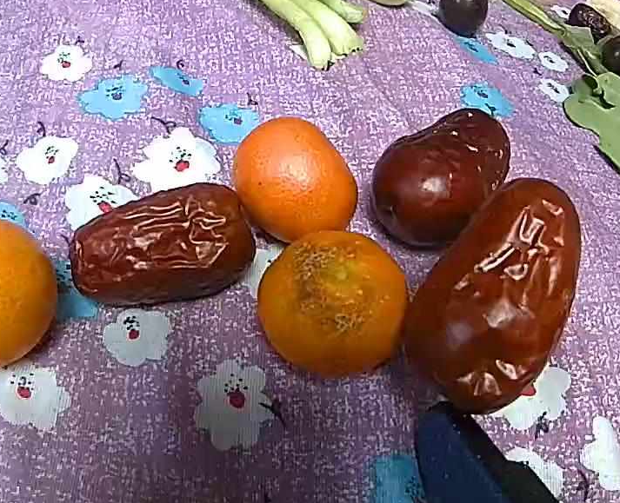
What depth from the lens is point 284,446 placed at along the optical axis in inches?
4.39

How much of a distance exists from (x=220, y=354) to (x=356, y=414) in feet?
0.113

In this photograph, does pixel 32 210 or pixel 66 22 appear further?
pixel 66 22

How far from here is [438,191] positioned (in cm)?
13.4

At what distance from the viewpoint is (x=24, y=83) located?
16.3 centimetres

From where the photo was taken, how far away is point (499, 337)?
9.0 cm

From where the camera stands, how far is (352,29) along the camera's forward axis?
0.201 meters

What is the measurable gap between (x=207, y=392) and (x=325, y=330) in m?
0.031

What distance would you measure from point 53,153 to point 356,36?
12.5cm

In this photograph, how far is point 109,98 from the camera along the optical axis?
0.163 metres

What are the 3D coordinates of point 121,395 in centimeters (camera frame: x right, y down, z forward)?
(-4.1, 3.2, 11.0)

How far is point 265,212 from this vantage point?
126 millimetres

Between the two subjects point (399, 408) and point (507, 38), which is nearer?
point (399, 408)

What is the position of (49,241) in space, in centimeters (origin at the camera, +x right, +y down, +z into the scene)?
(-6.8, -0.3, 12.8)

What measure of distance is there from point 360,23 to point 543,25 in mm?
122

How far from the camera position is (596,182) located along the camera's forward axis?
0.185m

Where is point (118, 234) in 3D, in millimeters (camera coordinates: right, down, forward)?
(-42, -4, 112)

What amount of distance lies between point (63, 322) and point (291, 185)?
63 millimetres

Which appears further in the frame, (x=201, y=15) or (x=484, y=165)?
(x=201, y=15)

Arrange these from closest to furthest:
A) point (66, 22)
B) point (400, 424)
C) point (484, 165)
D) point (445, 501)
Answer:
point (445, 501)
point (400, 424)
point (484, 165)
point (66, 22)

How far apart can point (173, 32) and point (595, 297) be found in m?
0.178

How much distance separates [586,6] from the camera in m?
0.262

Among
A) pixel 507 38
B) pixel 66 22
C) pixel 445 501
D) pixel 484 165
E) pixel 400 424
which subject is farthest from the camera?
pixel 507 38
